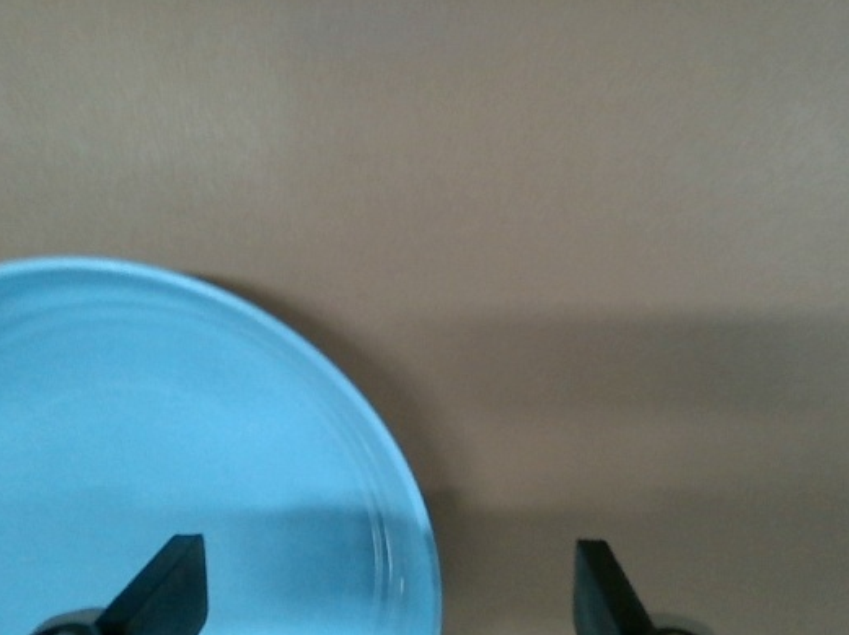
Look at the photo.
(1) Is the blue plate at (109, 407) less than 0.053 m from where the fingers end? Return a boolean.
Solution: false
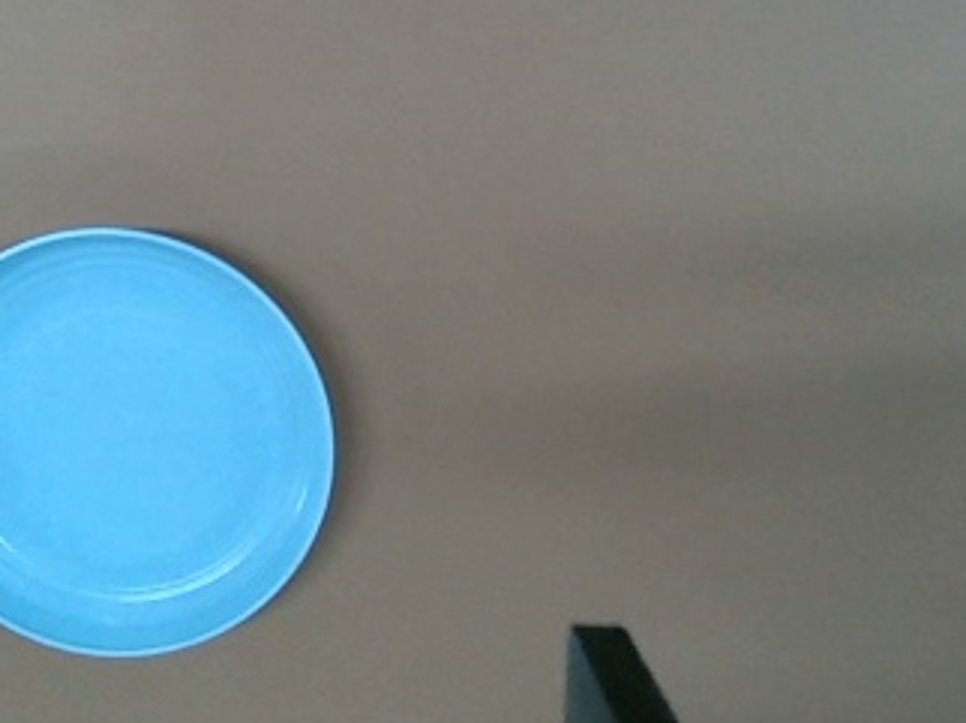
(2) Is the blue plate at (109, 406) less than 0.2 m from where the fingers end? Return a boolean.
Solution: false
